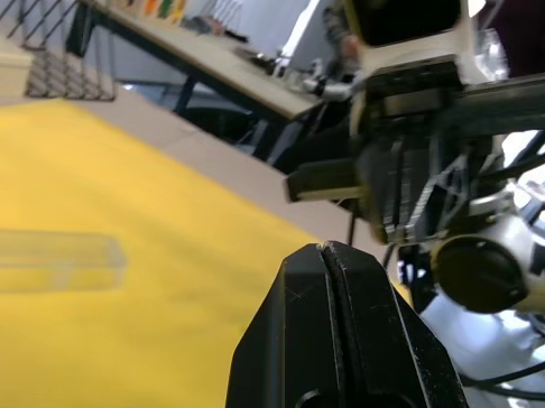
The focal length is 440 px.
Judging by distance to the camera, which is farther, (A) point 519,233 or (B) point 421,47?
(A) point 519,233

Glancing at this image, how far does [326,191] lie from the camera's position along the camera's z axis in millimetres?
206

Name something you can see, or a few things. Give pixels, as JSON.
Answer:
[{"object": "clear cover", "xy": [46, 261]}]

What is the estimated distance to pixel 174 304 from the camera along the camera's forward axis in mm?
327

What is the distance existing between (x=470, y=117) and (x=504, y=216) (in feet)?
0.612

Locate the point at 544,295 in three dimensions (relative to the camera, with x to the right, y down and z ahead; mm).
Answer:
(199, 67, 312)

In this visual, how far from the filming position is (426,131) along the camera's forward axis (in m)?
0.157

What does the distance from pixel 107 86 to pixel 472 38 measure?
0.635 m

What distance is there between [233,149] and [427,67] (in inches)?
23.19

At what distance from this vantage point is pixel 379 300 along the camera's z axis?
7.0 centimetres

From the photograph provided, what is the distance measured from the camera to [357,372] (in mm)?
59

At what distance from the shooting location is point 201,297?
0.348 m

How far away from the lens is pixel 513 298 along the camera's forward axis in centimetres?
30.9

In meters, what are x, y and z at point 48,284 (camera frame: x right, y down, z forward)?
(-0.148, 0.053, 0.290)

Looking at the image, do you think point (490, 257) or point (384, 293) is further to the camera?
point (490, 257)

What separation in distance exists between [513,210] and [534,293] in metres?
0.063

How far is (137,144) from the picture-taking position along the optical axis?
554mm

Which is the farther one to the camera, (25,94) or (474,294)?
(25,94)
